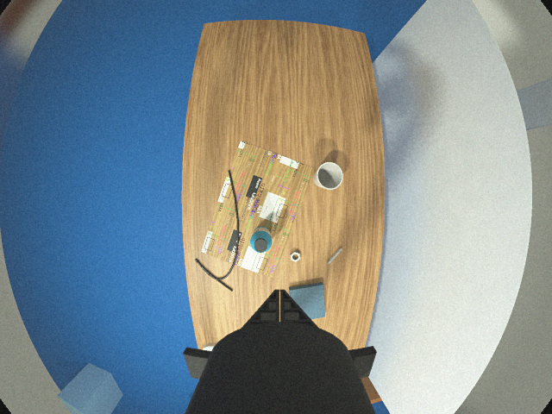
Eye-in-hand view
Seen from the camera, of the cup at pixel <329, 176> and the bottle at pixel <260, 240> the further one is the cup.
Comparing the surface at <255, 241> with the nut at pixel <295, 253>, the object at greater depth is the nut at pixel <295, 253>.
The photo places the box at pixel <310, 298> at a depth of 57 centimeters.
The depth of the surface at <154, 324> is 138 centimeters.
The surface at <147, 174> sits 133 centimeters from the camera.
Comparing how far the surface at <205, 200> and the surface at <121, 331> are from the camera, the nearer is the surface at <205, 200>.
